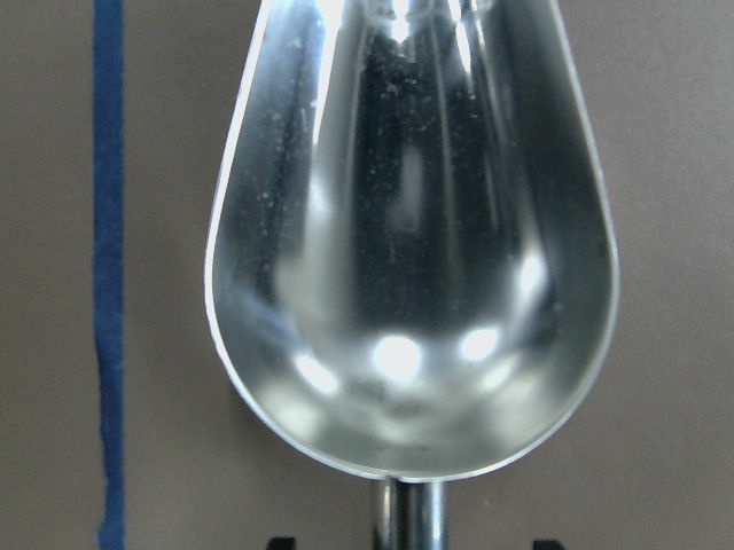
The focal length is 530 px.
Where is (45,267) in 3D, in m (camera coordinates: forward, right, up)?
(0.170, -0.104, 0.002)

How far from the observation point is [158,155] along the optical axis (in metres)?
0.168

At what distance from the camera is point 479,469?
0.428 ft

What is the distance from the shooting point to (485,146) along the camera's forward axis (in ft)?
0.518

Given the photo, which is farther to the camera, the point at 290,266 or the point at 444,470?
the point at 290,266

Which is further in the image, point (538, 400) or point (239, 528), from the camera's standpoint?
point (239, 528)

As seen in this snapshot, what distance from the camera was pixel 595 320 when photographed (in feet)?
0.483

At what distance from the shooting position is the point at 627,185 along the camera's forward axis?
16.8 centimetres

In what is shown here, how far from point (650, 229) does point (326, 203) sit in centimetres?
10.3

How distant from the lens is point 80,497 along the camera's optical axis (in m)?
0.174

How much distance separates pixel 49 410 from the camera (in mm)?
172

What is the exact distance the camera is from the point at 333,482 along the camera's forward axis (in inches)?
6.82

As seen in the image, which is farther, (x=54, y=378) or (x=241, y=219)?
(x=54, y=378)

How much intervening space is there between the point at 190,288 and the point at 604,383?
0.449 ft

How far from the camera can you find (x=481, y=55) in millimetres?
157

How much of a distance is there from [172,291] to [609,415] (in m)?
0.146

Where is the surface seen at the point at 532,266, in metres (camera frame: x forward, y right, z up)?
(0.157, 0.049, 0.002)

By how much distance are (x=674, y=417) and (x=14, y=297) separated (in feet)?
0.712

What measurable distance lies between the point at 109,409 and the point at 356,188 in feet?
0.352

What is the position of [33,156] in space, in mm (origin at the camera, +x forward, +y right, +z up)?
(168, -106, 37)

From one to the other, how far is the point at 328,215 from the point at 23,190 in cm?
9.9
